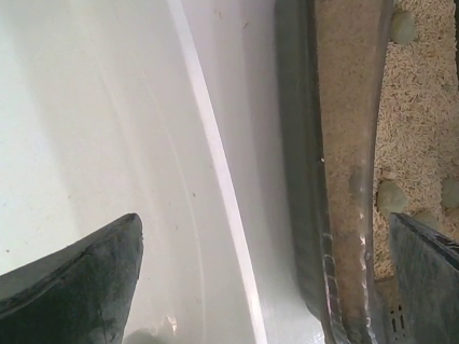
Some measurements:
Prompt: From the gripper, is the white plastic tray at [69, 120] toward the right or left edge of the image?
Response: Left

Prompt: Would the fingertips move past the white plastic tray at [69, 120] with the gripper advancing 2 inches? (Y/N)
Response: N

